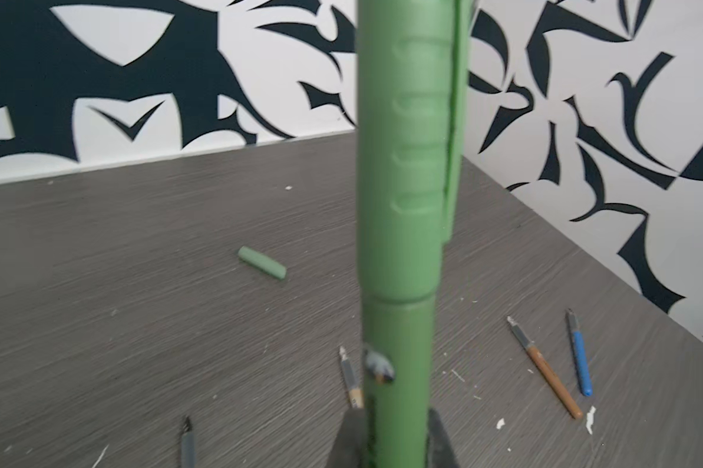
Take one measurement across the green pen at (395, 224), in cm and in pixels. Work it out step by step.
Actual size ≈ 1.4 cm
Edge pixels: (357, 224), (451, 224)
Size in pixels = 451 - 357 = 94 px
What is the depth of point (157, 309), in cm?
37.7
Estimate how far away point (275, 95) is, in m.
0.647
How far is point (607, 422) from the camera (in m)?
0.426
